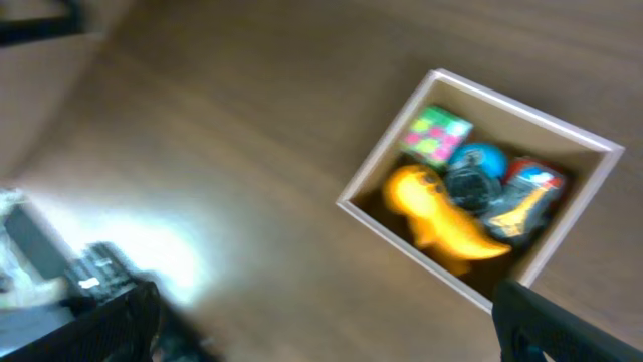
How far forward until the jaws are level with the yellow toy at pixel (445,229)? 22.7 cm
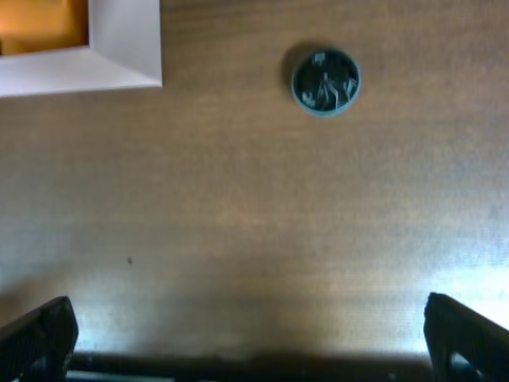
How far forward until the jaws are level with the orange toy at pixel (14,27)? 22.7 cm
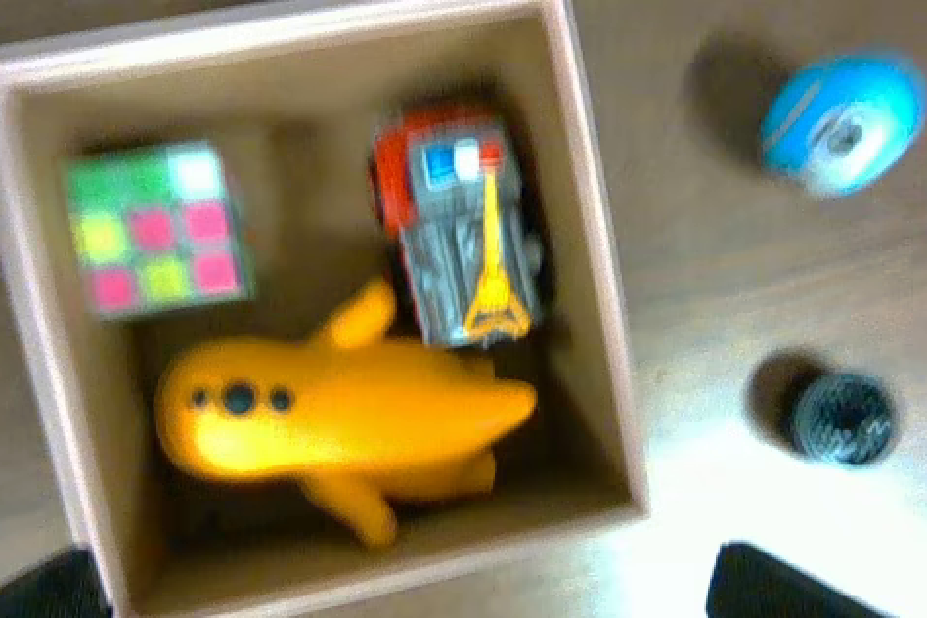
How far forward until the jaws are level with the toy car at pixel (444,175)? 17.2 cm
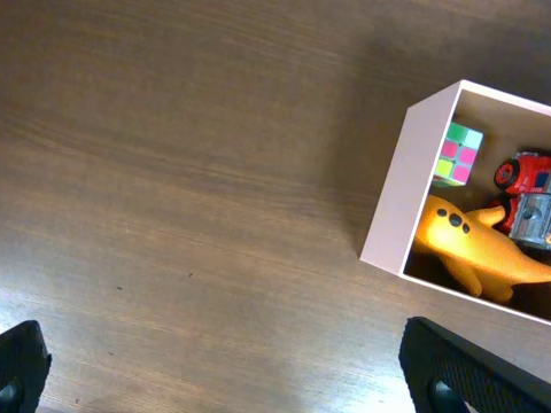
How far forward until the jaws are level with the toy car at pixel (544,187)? 27.0 cm
